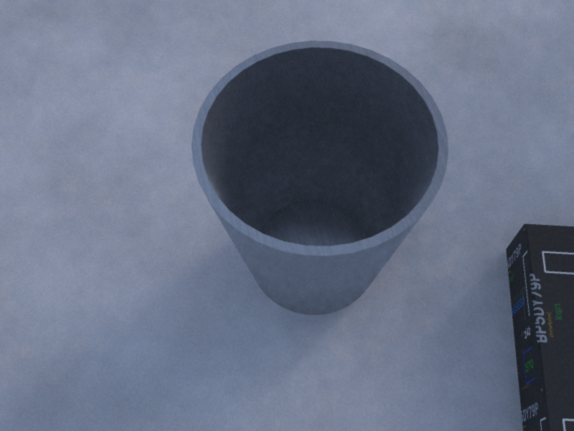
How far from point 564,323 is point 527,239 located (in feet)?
0.116

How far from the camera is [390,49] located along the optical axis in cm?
32.8

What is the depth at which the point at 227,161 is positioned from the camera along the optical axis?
0.224 m

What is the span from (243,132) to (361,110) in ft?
0.145

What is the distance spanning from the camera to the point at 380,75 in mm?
214

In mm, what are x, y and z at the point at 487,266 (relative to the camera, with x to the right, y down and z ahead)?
(87, 22, 272)

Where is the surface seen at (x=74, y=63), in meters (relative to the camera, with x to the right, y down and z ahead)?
(-0.111, -0.079, 0.327)

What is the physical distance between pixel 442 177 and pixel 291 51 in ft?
0.221

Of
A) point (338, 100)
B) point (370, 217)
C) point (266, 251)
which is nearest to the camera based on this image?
point (266, 251)

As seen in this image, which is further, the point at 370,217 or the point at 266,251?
the point at 370,217

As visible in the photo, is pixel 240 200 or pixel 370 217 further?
pixel 370 217

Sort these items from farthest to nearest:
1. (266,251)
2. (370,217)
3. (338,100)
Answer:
(370,217), (338,100), (266,251)

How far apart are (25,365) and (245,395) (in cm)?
9.1

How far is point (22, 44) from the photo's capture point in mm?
333

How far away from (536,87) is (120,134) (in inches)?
8.18

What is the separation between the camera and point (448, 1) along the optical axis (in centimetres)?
34.3

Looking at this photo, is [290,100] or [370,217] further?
[370,217]

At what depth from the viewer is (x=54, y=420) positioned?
245mm

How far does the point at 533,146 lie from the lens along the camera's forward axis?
299 millimetres

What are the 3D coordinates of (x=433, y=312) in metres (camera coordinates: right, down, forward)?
(0.061, 0.041, 0.263)

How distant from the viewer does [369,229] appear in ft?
0.889

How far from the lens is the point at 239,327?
261 mm

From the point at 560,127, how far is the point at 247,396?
195 millimetres
